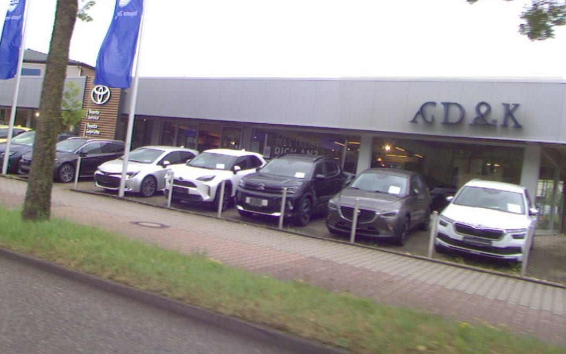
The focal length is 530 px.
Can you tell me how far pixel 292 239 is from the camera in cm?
1101

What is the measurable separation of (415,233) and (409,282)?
19.0 ft

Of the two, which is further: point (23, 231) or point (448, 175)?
point (448, 175)

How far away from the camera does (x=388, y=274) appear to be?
8.72m

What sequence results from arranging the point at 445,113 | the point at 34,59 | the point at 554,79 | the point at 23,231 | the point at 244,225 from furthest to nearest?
the point at 34,59 > the point at 445,113 > the point at 554,79 > the point at 244,225 > the point at 23,231

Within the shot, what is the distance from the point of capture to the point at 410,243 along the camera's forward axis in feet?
40.9

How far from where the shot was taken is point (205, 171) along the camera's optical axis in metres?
14.3

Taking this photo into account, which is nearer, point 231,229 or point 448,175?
point 231,229

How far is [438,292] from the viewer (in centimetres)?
773

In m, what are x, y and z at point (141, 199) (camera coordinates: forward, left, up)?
(14.85, 4.04, -0.64)

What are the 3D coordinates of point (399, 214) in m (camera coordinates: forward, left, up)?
(11.91, -2.51, -0.79)

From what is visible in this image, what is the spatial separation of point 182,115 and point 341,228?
1053 centimetres

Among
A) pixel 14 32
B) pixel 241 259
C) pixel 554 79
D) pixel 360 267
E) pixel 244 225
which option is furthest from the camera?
pixel 14 32

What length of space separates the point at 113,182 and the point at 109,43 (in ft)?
12.7

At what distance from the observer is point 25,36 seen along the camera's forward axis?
54.2 ft

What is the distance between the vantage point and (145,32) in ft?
47.7

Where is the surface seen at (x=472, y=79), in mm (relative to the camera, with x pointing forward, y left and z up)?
(15125, -5173, 2589)

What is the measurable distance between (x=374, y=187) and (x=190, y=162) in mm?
5241

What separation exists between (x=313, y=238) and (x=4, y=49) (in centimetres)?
1242

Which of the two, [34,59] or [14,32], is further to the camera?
[34,59]

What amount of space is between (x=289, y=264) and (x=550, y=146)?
34.9 ft

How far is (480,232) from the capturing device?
1074 cm

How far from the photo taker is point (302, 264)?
832 centimetres
